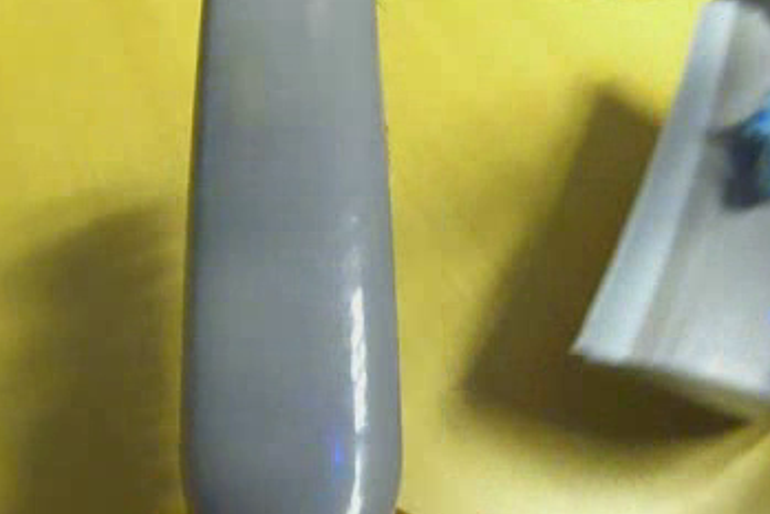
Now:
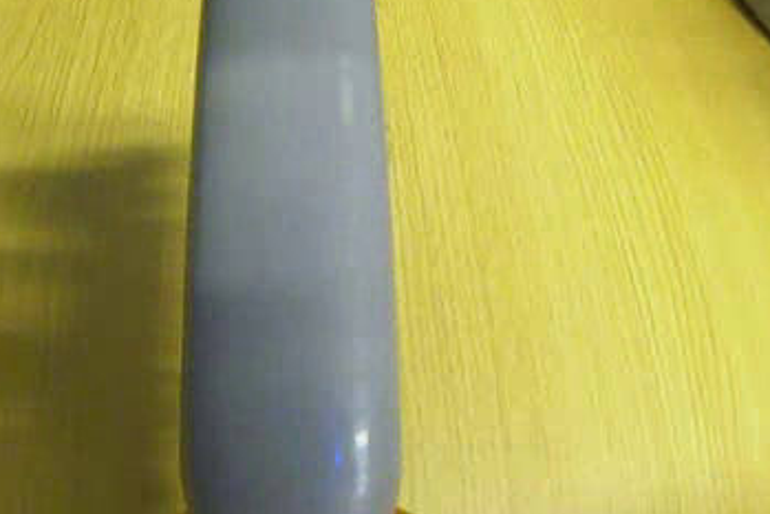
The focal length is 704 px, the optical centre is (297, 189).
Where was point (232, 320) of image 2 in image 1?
moved
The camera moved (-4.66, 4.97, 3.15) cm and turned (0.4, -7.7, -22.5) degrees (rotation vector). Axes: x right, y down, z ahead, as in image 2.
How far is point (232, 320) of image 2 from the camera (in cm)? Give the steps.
Match in image 1: it moved, so can't triangulate
Depth by eye ≈ 8.7 cm
